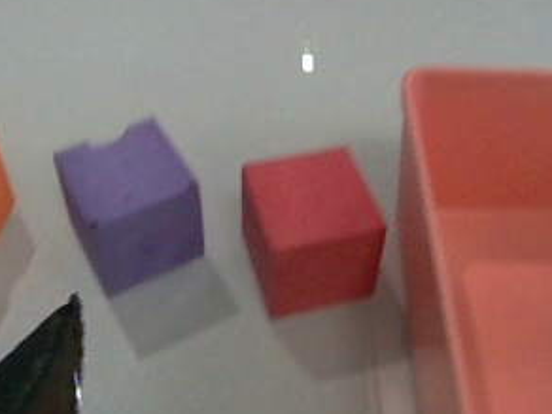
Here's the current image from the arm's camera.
Which is nearer to us in this shot, the surface at (27, 362) or the surface at (99, 235)? -> the surface at (27, 362)
distance camera the surface at (174, 210)
(in mm) -> 386 mm
How far does the camera sit from the surface at (216, 367) (mm)? -> 385 mm
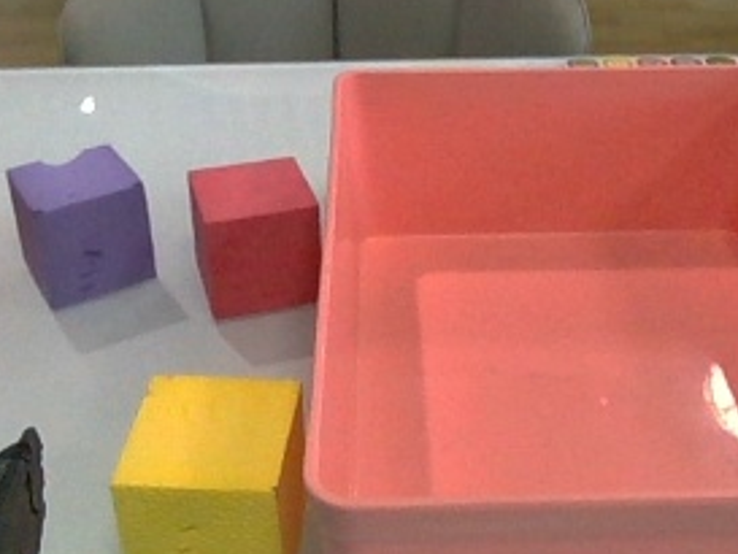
Which is nearer to us in this shot, the surface at (674, 374) or the surface at (569, 220)? -> the surface at (674, 374)
distance camera the surface at (266, 447)
(in mm) -> 397 mm
How far does the camera sit from the surface at (20, 409) (mm)? -> 516 mm
